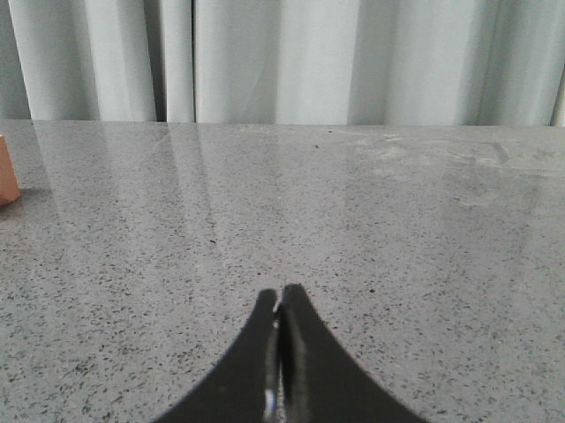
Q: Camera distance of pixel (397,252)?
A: 31.6 cm
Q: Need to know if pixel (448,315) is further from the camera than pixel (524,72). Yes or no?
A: no
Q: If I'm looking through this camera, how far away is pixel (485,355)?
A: 22.4 cm
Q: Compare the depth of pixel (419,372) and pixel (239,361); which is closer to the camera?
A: pixel (239,361)
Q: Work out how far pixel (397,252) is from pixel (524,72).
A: 46.6 cm
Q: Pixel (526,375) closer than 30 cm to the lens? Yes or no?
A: yes
